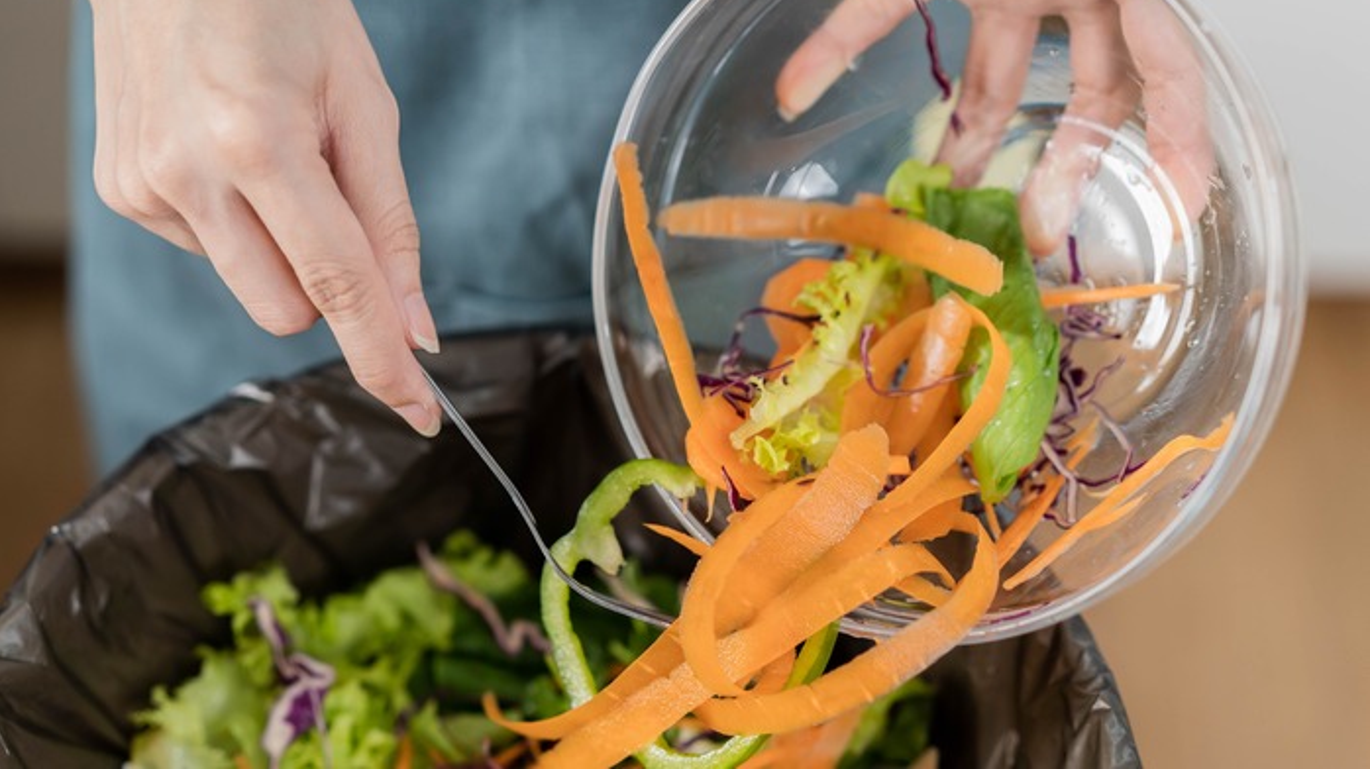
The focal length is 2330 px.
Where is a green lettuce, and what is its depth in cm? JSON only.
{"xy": [1001, 310], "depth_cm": 60.2}
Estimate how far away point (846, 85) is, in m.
0.640
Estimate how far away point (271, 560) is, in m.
0.718
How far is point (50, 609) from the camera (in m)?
0.643
